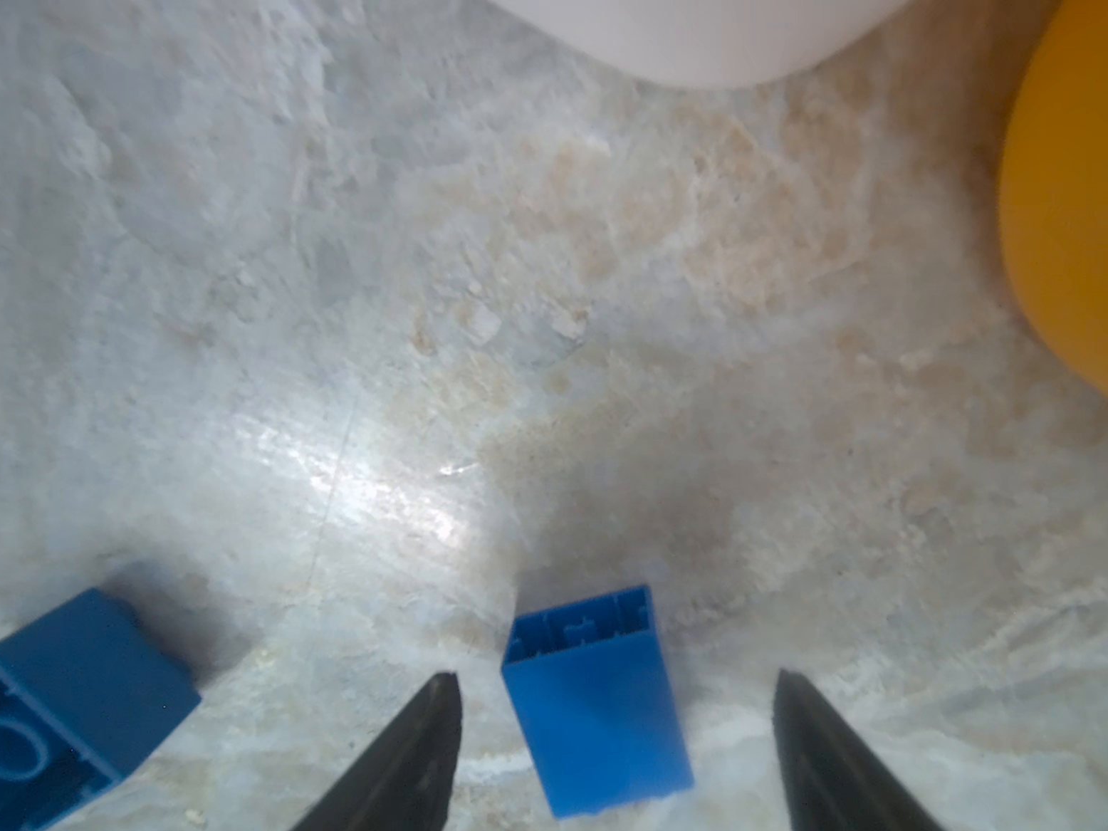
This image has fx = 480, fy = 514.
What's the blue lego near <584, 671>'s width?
3.1 centimeters
